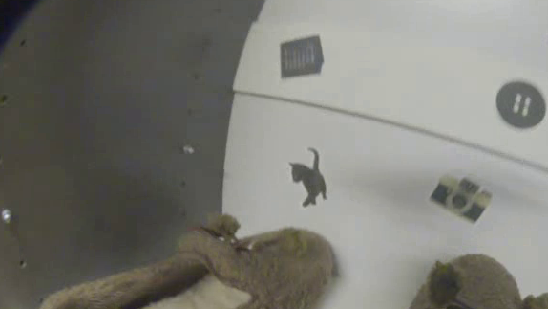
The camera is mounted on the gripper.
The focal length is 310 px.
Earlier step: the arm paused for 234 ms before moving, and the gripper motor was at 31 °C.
Q1. Between the round dark badge seen at (520, 105) and the cat seen at (308, 177), which is further from where the shot was taken?
A1. the cat

Q2. How far into the scene is the point seen at (363, 245), counting from the camera?
A2. 235 mm

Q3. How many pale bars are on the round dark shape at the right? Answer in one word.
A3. Two

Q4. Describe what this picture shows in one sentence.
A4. A white surface holds small dark shapes, including a cat silhouette and a camera picture, with fuzzy brown items along the bottom edge and a dark grey area on the left.

Q5. Does point (494, 99) sit beyond the 78 mm mark from the camera? Yes or no?
A5. yes

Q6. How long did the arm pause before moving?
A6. The arm paused for 234 ms.

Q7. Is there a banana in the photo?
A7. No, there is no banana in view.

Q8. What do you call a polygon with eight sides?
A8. An octagon

